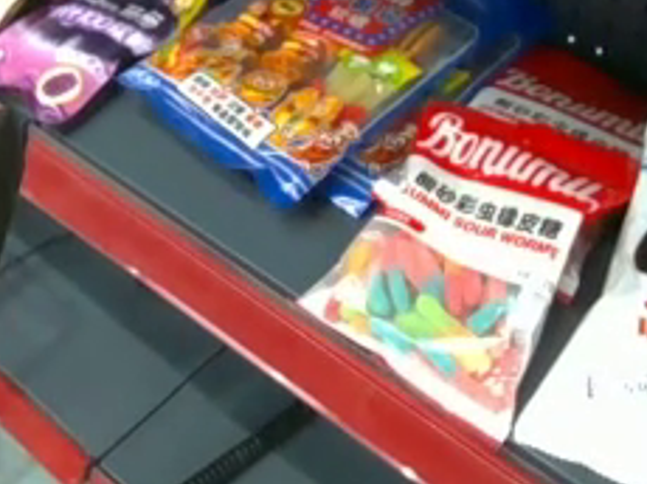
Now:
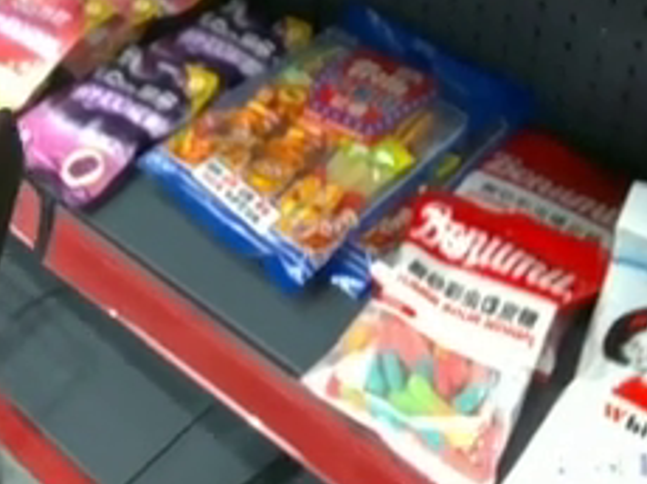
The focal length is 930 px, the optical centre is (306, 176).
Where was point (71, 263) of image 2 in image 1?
[48, 190]
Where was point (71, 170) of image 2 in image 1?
[46, 88]
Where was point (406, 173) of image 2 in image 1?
[411, 86]
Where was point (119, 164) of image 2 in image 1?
[99, 81]
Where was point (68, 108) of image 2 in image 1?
[45, 27]
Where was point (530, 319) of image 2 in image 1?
[552, 229]
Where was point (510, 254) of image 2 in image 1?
[528, 163]
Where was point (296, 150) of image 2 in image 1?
[292, 62]
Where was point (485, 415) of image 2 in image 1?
[503, 335]
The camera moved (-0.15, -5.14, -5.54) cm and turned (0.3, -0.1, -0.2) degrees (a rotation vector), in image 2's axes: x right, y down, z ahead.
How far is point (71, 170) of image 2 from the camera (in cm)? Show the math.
Match in image 1: (46, 88)
Lens distortion: small
Corrected for the turn = (46, 88) rotated by (-0.3, 0.1, 0.2) degrees = (48, 92)
Disparity in y = 92 - 170 = -78 px
Pixels from centre = 92 - 176 = -84 px
Depth = (focal length * move down - pixels from centre * move ahead) / disparity = (930 * (-5.14) - (-84) * (-5.54)) / (-78) = (-4780.2 - 465.36) / (-78) = -5245.56 / (-78) = 67.3 cm
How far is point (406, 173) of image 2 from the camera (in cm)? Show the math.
Match in image 1: (411, 86)
Lens distortion: small
Corrected for the turn = (411, 86) rotated by (-0.3, 0.1, 0.2) degrees = (413, 91)
Disparity in y = 91 - 173 = -82 px
Pixels from centre = 91 - 176 = -85 px
Depth = (focal length * move down - pixels from centre * move ahead) / disparity = (930 * (-5.14) - (-85) * (-5.54)) / (-82) = (-4780.2 - 470.9) / (-82) = -5251.1 / (-82) = 64.0 cm
